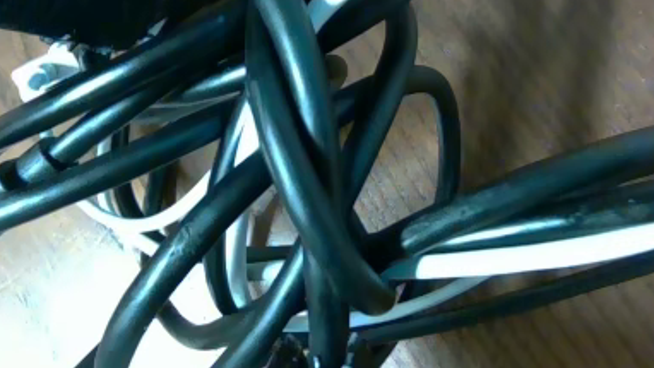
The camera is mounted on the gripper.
Prompt: Is point (x=399, y=59) at less than 200 millimetres from the camera?
a: Yes
b: No
Response: a

Prompt: What is the true 3D distance from point (x=40, y=295) to point (x=384, y=0)?
a: 134 millimetres
b: 214 millimetres
Response: a

Prompt: how far apart point (x=317, y=363) and point (x=338, y=338)
Roughly is fine.
Response: 6 millimetres

Prompt: depth check: point (x=528, y=69) vs point (x=338, y=338), which is farther
a: point (x=528, y=69)
b: point (x=338, y=338)
Response: a

Prompt: Does point (x=384, y=0) fall at a range of less than 100 millimetres from the camera?
a: Yes
b: No
Response: a

Prompt: I'd like the distance from the camera to point (x=40, y=295).
a: 158 millimetres
b: 96 millimetres
c: 59 millimetres
d: 36 millimetres
Response: a

